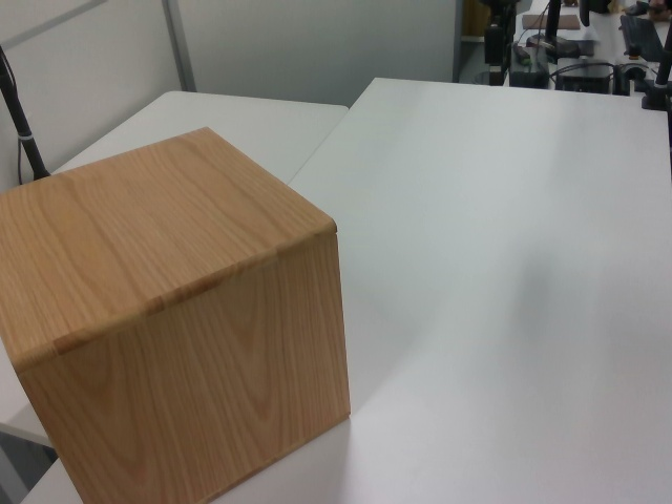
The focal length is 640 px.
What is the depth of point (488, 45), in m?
0.946
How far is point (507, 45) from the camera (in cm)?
96.7
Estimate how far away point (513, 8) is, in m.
1.016
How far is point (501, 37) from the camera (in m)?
0.931
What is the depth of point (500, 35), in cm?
93.0
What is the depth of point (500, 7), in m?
0.936
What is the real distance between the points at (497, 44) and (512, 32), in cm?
9.1
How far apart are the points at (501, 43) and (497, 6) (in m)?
0.054
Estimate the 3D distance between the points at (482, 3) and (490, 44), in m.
0.063
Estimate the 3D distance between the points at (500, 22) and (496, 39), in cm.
3.2
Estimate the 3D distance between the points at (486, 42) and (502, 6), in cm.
5.4
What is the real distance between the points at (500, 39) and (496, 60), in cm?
3.4
